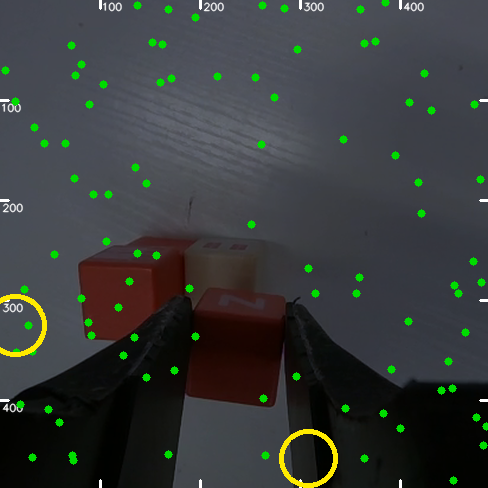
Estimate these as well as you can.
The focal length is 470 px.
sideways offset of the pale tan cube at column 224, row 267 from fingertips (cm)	left by 0.7
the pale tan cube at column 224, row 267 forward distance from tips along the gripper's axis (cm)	3.6
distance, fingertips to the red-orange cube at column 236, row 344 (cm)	1.1
